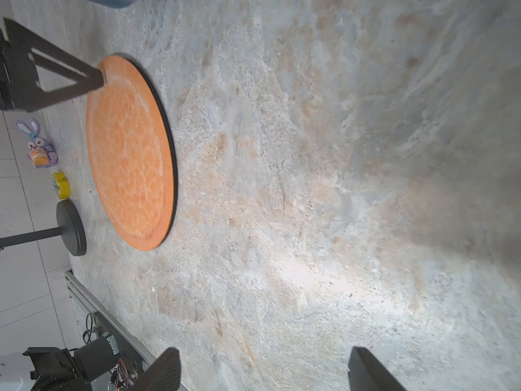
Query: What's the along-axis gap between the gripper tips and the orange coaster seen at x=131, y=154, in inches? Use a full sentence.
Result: To be level with the orange coaster, the gripper must still advance 9 in.
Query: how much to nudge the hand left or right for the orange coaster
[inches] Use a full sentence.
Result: The left/right gap between the gripper fingers and the orange coaster measures 7 in to the left.
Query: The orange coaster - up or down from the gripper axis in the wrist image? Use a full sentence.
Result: For the fingers to point right at the orange coaster, the wrist-cam view says move up.
